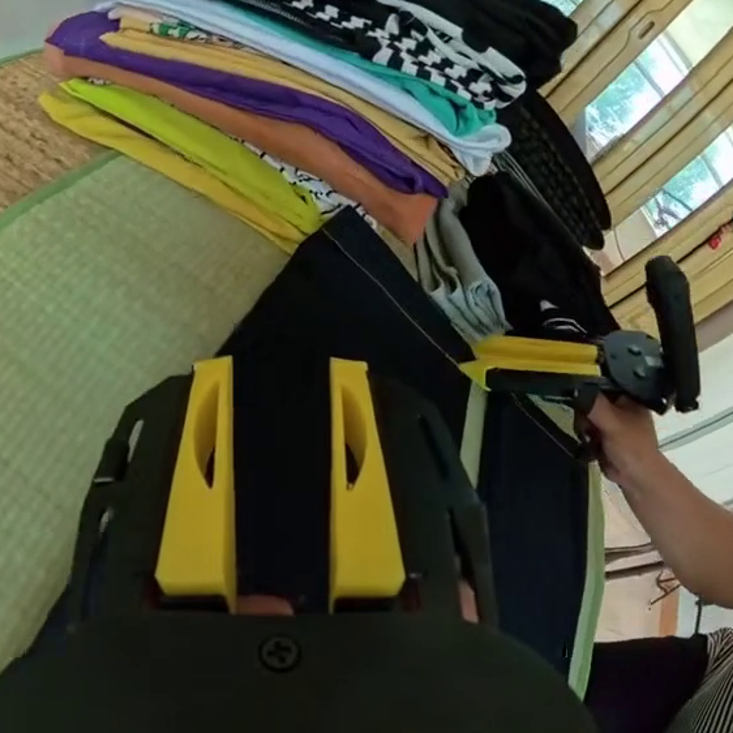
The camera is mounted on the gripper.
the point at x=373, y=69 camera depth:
12.6 inches
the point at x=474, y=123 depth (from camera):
14.2 inches
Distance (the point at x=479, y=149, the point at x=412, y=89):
3.9 inches
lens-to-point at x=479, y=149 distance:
14.8 inches
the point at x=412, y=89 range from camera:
13.3 inches
